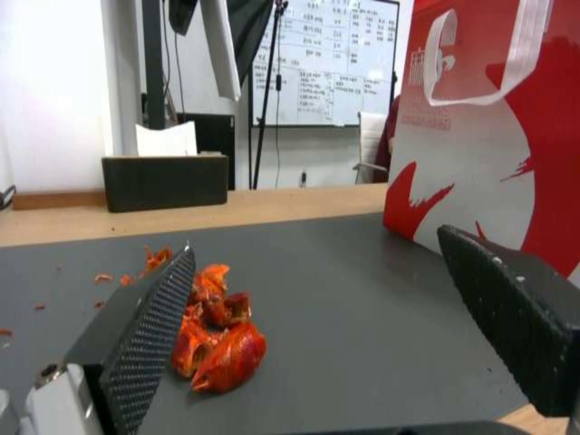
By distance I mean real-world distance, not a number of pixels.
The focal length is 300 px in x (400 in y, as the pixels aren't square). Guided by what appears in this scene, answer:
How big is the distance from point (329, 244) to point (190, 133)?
38.3cm

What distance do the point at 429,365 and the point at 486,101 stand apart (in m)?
0.26

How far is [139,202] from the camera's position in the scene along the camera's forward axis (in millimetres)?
552

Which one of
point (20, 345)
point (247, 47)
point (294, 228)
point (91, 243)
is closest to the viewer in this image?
point (20, 345)

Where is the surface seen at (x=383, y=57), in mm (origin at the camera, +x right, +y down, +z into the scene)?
(869, -1147, 2747)

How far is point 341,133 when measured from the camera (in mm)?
2979

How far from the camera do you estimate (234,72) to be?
1132mm

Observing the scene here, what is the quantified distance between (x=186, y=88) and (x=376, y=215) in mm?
2177

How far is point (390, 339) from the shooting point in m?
0.26

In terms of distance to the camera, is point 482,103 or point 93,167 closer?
point 482,103

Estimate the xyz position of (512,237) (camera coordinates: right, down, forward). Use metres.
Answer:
(0.263, 0.015, 0.347)

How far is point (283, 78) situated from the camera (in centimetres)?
244.8

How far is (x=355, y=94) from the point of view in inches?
107.38

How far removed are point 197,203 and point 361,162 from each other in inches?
63.06

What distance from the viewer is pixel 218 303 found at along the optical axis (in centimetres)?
26.6

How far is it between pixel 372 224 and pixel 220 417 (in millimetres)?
420

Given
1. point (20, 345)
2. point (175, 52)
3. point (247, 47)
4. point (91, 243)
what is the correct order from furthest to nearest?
point (175, 52), point (247, 47), point (91, 243), point (20, 345)

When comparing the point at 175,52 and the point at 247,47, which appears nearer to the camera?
the point at 247,47

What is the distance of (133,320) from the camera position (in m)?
0.08

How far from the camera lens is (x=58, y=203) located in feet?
1.81

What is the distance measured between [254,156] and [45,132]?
2.09m

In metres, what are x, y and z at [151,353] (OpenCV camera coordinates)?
(-0.041, 0.029, 0.086)

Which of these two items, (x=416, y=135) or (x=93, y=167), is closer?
(x=416, y=135)
